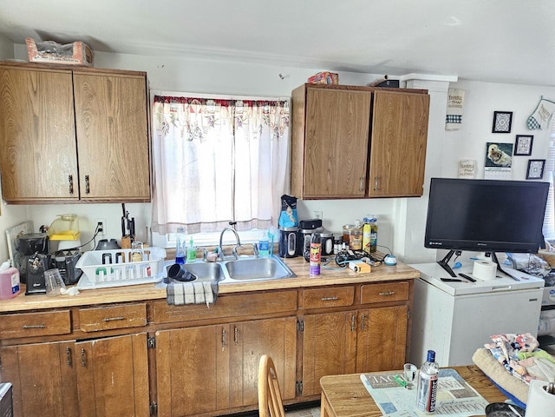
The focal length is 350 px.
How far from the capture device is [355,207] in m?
3.00

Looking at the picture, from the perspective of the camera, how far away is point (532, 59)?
2.44m

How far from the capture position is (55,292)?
195 cm

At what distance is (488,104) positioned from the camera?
319 centimetres

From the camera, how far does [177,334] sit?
206 cm

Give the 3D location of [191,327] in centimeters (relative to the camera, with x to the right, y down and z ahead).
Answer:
(-51, 70, 208)

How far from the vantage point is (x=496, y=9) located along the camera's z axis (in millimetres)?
1644

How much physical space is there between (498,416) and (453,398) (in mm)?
171

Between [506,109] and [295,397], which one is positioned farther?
[506,109]

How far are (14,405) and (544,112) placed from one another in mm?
4576

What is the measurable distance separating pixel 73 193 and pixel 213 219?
94 cm

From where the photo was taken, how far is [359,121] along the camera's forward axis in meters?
2.52

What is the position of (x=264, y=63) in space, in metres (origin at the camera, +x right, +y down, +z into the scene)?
(-0.09, -1.08, 2.64)

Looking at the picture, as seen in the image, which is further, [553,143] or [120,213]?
[553,143]

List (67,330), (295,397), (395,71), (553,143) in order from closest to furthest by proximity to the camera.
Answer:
(67,330) → (295,397) → (395,71) → (553,143)

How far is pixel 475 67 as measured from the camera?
266 centimetres

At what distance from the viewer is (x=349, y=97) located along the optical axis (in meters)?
2.48

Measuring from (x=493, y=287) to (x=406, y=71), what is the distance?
5.66 ft

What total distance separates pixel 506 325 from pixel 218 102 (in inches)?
100

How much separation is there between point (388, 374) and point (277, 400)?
51cm

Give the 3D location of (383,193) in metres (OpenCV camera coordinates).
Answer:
(0.79, -0.11, 2.63)

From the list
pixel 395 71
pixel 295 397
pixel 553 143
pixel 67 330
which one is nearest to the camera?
pixel 67 330

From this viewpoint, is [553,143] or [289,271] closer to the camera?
[289,271]
